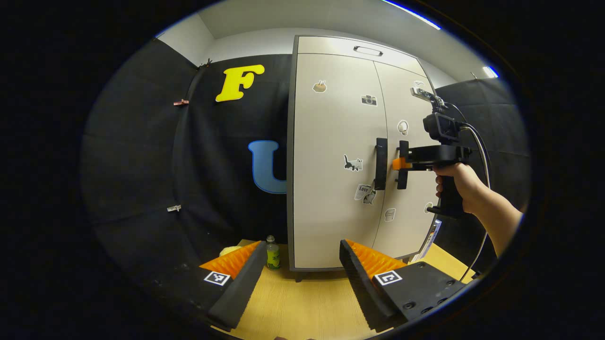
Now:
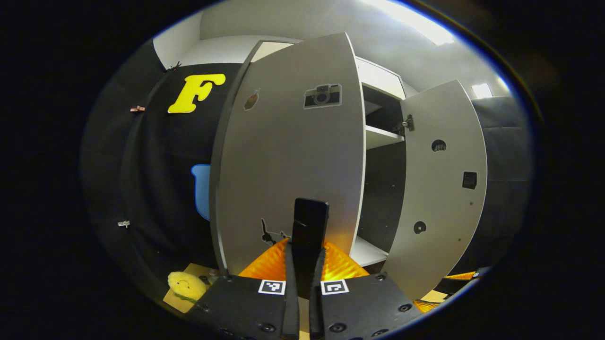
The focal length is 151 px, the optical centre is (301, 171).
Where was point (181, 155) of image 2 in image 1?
[236, 135]
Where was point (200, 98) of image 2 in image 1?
[246, 86]
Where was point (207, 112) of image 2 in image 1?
[255, 96]
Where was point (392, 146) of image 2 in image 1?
hidden
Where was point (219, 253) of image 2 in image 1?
[291, 203]
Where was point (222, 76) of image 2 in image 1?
[260, 67]
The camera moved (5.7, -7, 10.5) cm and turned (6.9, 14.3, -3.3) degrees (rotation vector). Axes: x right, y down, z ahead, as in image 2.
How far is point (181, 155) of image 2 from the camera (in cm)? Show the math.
Match in image 1: (236, 135)
Lens distortion: too large to triangulate
Depth by eye ≈ 54.3 cm
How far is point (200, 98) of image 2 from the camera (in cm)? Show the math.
Match in image 1: (246, 86)
Lens distortion: too large to triangulate
Depth by eye ≈ 57.0 cm
